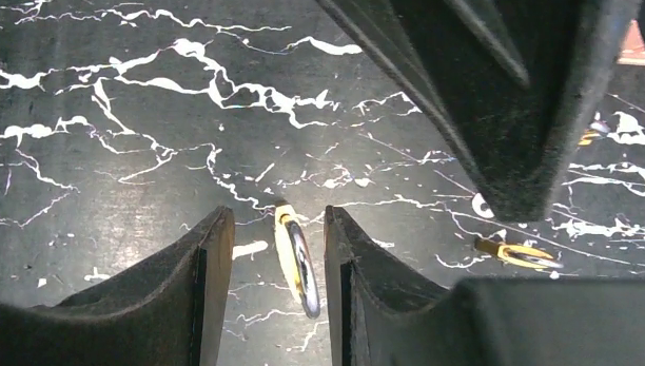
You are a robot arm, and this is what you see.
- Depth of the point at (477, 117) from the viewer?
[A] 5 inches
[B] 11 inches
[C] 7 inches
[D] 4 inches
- [D] 4 inches
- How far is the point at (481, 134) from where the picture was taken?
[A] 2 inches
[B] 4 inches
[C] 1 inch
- [B] 4 inches
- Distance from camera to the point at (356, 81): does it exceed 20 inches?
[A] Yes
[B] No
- [B] No
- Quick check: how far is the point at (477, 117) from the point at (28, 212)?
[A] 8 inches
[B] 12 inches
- [B] 12 inches
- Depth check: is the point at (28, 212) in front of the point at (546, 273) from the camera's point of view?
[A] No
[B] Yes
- [B] Yes
